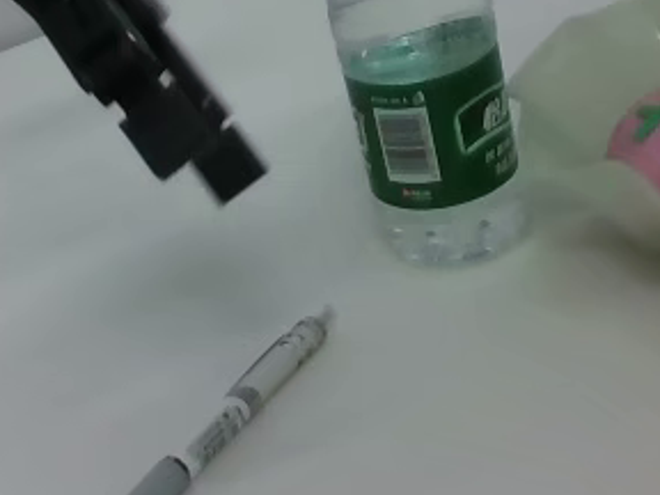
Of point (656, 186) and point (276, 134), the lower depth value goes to point (656, 186).
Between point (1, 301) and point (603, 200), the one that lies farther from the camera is point (1, 301).
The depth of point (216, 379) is 20.1 inches.
